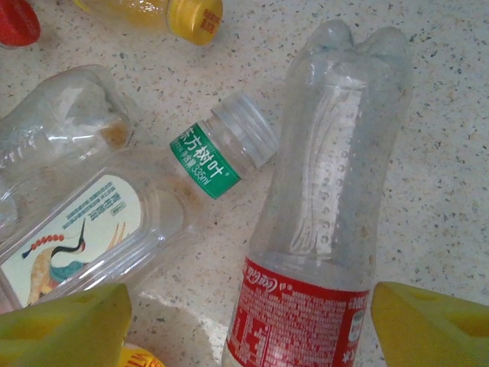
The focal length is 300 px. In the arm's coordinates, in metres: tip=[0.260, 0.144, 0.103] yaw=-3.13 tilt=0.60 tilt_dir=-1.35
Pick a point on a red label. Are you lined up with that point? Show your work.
Red label: at (299, 321)
Spot straight below the gripper: (261, 276)
Gap right in the picture ≈ 0.016 m
Gap up in the picture ≈ -0.017 m
Picture right, in the arm's axes = (cos(yaw), sin(yaw)) = (cos(-3.13), sin(-3.13)) = (-1.000, -0.012)
Picture up, in the arm's axes = (-sin(yaw), cos(yaw)) = (0.012, -1.000)
Move = gap right * picture right + gap up * picture up = 0.016 * (-1.000, -0.012) + (-0.017) * (0.012, -1.000) = (-0.016, 0.017) m
Target = tip + move = (0.260, 0.144) + (-0.016, 0.017) = (0.244, 0.161) m
Distance to move = sqrt((-0.016)^2 + 0.017^2) = 0.023 m
Lined up (within 0.02 m)? 0.023 >= 0.02, so no
